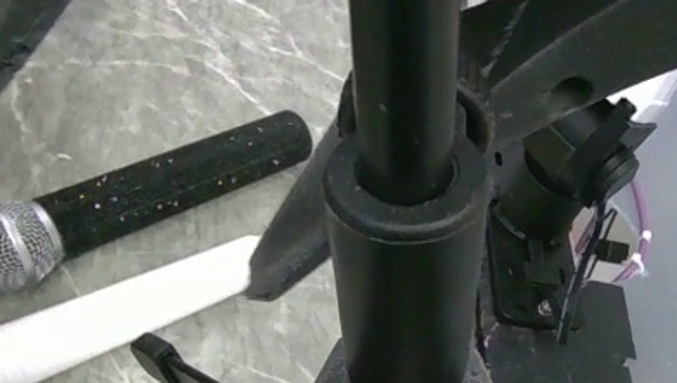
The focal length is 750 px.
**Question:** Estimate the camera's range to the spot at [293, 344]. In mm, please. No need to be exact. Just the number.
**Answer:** 472

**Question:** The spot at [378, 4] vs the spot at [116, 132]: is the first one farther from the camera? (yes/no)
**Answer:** No.

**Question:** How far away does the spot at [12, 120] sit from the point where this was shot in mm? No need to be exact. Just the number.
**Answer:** 537

